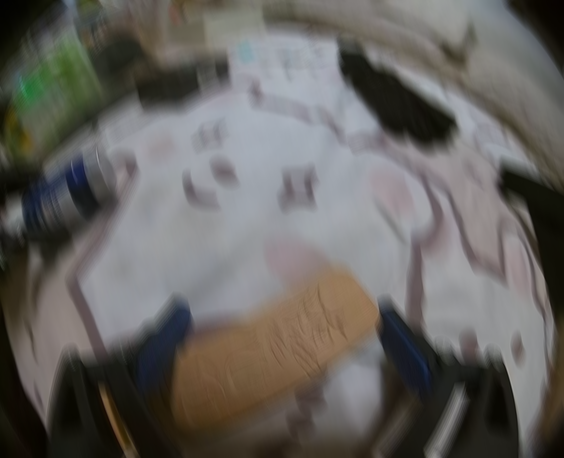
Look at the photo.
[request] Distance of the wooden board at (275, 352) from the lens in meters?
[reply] 0.086
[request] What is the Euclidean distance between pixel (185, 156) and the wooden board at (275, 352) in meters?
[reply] 0.160
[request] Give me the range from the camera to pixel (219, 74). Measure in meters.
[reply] 0.217
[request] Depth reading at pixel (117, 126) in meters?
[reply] 0.198
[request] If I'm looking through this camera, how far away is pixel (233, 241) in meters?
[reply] 0.122
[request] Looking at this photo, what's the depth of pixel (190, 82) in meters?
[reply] 0.189
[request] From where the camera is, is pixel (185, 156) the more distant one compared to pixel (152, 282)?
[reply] Yes.
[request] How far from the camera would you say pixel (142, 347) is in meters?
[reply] 0.065
